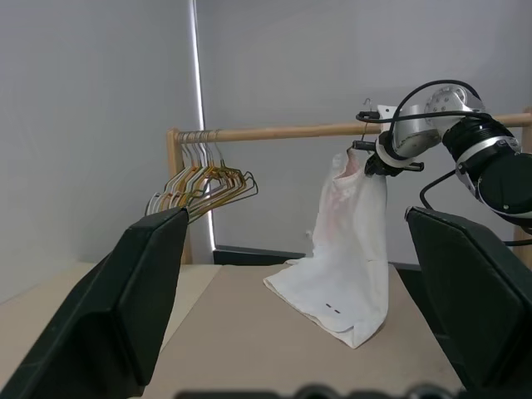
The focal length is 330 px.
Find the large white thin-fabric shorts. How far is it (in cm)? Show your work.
Location: (354, 248)
Endpoints: (312, 321), (387, 189)
Span in the image = √((387 − 312)² + (321 − 189)²) = 152 px
Actual span ≈ 24.6 cm
Depth = focal length × actual span / span in the image = 330 × 24.6 / 152 = 53.4 cm
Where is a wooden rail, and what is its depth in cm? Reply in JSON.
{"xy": [283, 130], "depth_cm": 76.0}
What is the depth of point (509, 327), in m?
0.062
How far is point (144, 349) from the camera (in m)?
0.071
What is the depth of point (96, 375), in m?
0.062
